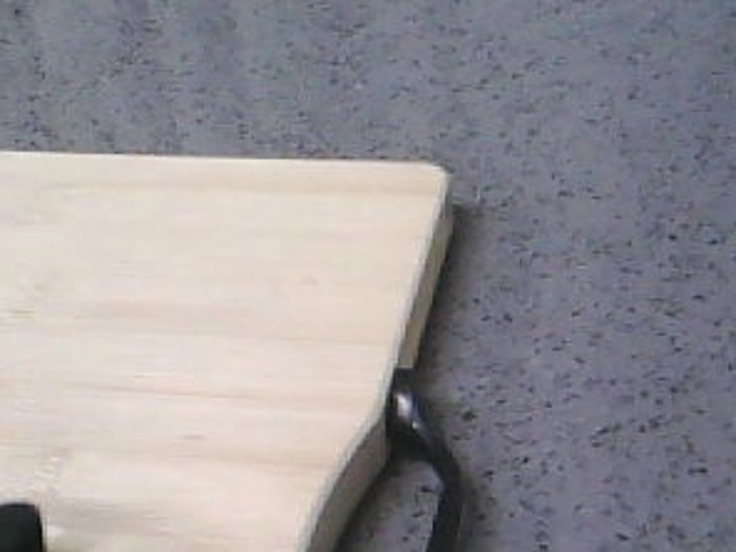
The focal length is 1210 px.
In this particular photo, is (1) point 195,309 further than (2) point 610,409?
Yes

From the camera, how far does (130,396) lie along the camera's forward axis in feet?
0.942

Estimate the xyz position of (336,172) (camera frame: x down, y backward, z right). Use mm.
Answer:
(-30, -347, -9)

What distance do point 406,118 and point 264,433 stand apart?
16.3 centimetres

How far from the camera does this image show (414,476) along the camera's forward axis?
0.279 meters

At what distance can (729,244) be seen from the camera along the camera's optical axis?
12.99 inches

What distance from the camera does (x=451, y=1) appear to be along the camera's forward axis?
1.533 feet

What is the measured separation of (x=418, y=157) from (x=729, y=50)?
0.118 meters

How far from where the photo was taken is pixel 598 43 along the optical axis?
427 millimetres

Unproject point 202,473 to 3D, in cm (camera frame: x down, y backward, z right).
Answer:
(4.2, -26.5, -3.5)

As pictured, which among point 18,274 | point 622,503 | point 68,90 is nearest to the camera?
point 622,503

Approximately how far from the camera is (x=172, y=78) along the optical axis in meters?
0.444

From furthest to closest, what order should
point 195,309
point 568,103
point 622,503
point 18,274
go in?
1. point 568,103
2. point 18,274
3. point 195,309
4. point 622,503

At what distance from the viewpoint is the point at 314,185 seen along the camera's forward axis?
34.5cm

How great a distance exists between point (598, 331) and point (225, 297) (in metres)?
0.096

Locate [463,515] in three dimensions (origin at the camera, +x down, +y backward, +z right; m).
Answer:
(0.053, -0.268, 0.021)

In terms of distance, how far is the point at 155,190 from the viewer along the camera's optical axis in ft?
1.162

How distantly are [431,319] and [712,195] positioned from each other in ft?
0.308

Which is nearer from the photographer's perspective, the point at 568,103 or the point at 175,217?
the point at 175,217

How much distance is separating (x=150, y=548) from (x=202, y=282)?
0.086m

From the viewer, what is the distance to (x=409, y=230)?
32.2 centimetres

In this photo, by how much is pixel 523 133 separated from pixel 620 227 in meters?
0.059
